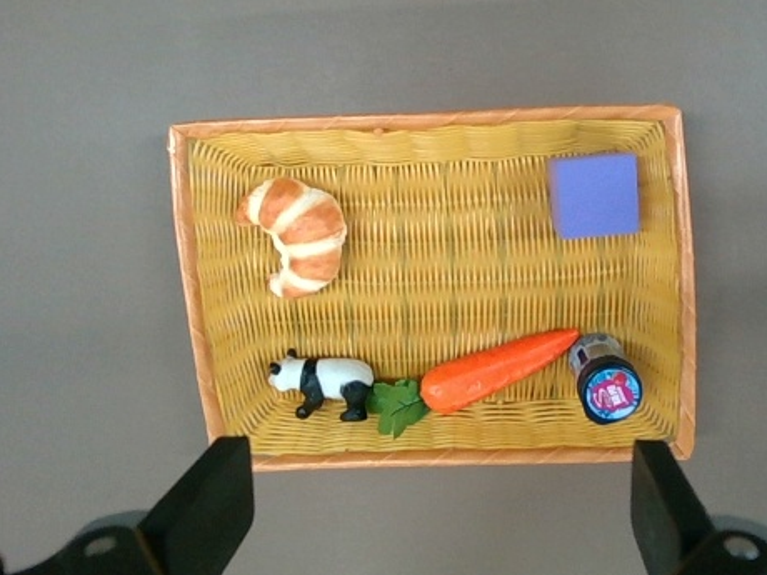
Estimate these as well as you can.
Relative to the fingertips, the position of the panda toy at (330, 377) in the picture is higher.
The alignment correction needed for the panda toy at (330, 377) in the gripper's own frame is 11.8 centimeters left and 9.3 centimeters down.
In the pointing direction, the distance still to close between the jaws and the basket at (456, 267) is 40.2 centimeters.
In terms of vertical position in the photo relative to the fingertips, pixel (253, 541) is further down.
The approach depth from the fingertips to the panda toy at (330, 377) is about 37.5 centimeters.
